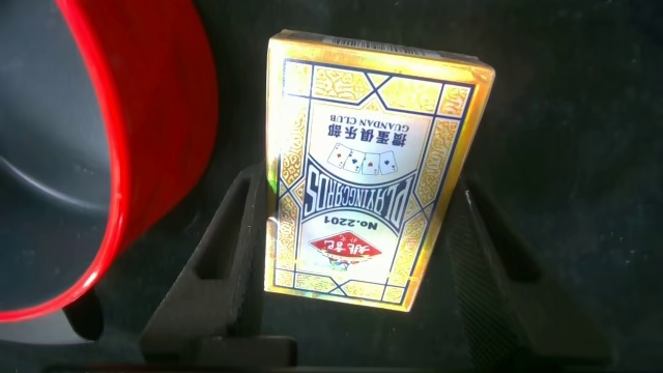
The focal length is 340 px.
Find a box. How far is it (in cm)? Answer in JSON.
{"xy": [376, 104], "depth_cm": 10.2}
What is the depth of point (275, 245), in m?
0.134
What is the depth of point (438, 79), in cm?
9.7
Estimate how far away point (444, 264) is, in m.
0.153
